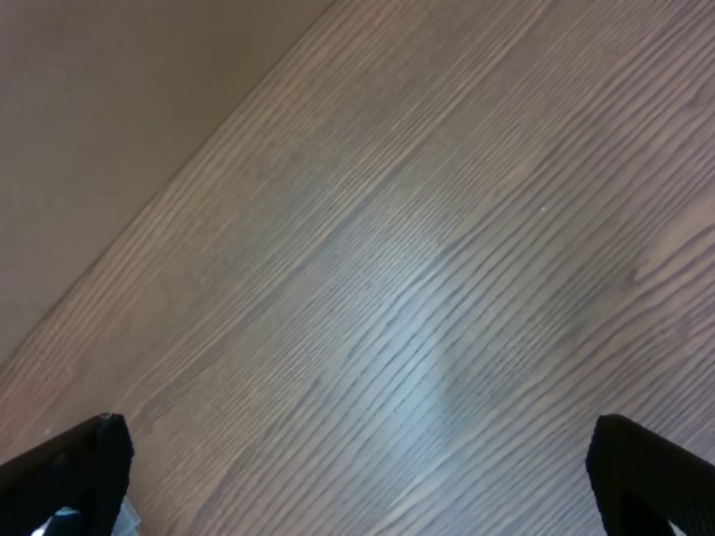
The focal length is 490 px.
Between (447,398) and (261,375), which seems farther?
(261,375)

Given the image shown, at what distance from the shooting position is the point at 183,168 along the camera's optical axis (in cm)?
49.9

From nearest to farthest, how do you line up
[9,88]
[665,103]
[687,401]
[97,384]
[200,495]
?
[9,88] → [687,401] → [665,103] → [200,495] → [97,384]

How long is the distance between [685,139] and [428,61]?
8.93 inches

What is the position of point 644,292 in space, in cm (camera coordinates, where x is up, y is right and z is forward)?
(-1.9, 22.6, 38.2)

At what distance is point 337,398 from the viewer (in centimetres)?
42.8

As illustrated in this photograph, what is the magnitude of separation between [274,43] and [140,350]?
33.3cm

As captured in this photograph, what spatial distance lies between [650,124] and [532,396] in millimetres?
244

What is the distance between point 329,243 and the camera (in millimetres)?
450

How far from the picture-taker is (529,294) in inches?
15.82

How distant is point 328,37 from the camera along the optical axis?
18.90 inches

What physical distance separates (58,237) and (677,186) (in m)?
0.546

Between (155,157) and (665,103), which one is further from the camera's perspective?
(155,157)

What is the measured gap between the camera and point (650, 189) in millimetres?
391

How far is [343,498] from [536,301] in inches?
9.23

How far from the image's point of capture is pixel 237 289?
0.465m

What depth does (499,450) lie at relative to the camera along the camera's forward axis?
391mm

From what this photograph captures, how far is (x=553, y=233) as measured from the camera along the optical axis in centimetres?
40.4

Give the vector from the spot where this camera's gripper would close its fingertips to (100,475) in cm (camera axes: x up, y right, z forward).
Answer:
(-0.3, -4.5, -1.0)

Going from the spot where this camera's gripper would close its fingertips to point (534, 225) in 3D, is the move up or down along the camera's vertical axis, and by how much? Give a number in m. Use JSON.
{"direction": "up", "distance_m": 0.070}

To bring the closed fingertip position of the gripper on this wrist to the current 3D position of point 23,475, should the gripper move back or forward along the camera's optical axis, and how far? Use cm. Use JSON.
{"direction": "back", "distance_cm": 2.8}

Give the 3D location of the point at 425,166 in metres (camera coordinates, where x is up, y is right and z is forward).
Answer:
(0.092, 0.061, 0.438)

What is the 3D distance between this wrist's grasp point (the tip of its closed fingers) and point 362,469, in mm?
349

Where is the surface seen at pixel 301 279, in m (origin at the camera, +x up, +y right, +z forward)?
(-0.010, -0.052, 0.451)

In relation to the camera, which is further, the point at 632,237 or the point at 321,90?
the point at 321,90

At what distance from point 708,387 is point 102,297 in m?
0.552

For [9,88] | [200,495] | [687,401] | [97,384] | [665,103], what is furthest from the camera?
[97,384]
